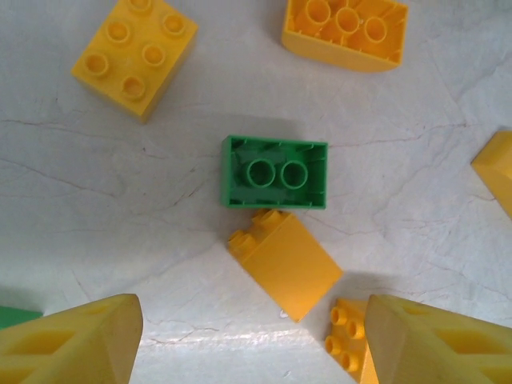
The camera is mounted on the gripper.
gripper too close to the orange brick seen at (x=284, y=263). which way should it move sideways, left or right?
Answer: Left
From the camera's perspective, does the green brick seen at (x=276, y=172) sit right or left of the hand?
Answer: Right
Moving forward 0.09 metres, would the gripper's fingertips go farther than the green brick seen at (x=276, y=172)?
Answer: Yes
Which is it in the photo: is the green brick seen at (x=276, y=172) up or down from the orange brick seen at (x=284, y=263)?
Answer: Up
